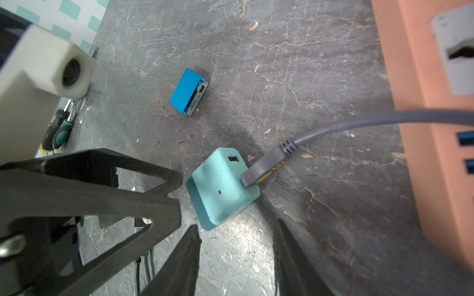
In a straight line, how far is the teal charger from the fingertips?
~26 mm
